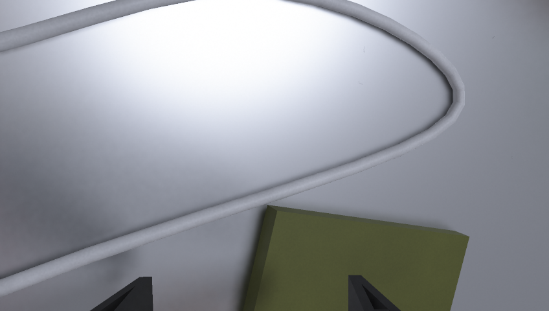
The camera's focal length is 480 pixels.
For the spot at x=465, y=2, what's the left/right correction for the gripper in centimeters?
9.2 right
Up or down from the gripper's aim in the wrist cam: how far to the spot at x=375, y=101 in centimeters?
6.3 up
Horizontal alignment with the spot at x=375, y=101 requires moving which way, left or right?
right
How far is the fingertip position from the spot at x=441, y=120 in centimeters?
12.0
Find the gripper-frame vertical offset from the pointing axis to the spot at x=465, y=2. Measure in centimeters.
10.7 up
